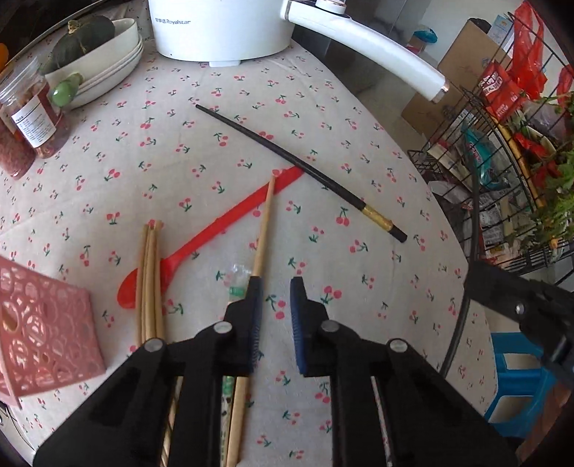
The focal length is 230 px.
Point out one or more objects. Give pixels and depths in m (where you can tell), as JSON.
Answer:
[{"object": "single wooden chopstick", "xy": [263, 224], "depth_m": 0.169}, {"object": "red spoon", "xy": [211, 231], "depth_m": 0.158}, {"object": "white electric pot", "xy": [219, 29]}, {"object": "pink basket", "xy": [39, 327]}, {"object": "blue stool", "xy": [520, 374]}]

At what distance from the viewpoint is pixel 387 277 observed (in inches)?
6.91

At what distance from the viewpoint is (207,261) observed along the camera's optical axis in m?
0.152

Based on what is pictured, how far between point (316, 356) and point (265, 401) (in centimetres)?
9.3

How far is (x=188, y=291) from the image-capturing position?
0.141 m

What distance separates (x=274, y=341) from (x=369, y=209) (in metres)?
0.133

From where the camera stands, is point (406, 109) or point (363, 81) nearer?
point (363, 81)

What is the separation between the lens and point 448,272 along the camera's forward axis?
188 millimetres

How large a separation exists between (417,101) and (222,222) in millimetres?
982

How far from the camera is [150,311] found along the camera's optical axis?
0.392ft

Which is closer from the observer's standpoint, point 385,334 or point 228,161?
point 385,334

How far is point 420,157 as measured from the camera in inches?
15.02

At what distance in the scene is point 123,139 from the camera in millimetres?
167

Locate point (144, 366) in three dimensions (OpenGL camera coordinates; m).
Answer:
(-0.045, -0.044, -0.053)

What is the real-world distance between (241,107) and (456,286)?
0.296 metres

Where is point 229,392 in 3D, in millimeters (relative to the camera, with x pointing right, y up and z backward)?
(-36, -105, -118)

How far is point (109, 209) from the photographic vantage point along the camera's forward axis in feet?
0.474

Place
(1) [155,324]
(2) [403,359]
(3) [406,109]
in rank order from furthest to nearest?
(3) [406,109] > (1) [155,324] > (2) [403,359]
